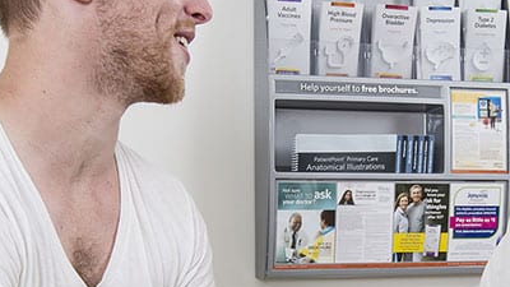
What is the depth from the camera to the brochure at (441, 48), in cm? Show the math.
Opposite edges: (438, 6), (438, 80)
Physical size across the line of sight ≈ 15.8 cm
Size in the image = 80 − 6 = 74 px
Focal length ≈ 980 px
Distance from the camera = focal length × physical size / size in the image = 980 × 15.8 / 74 = 209.2 cm
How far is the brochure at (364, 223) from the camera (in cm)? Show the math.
Opposite edges: (364, 182), (364, 264)
Physical size across the line of sight ≈ 17.0 cm
Size in the image = 264 − 182 = 82 px
Distance from the camera = focal length × physical size / size in the image = 980 × 17.0 / 82 = 203.2 cm
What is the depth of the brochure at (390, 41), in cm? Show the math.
Opposite edges: (395, 4), (390, 78)
Physical size across the line of sight ≈ 15.6 cm
Size in the image = √((395 − 390)² + (78 − 4)²) = 74 px
Distance from the camera = focal length × physical size / size in the image = 980 × 15.6 / 74 = 206.6 cm
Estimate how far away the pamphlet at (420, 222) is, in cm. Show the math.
Opposite edges: (420, 183), (420, 262)
Physical size across the line of sight ≈ 16.8 cm
Size in the image = 262 − 183 = 79 px
Distance from the camera = focal length × physical size / size in the image = 980 × 16.8 / 79 = 208.4 cm
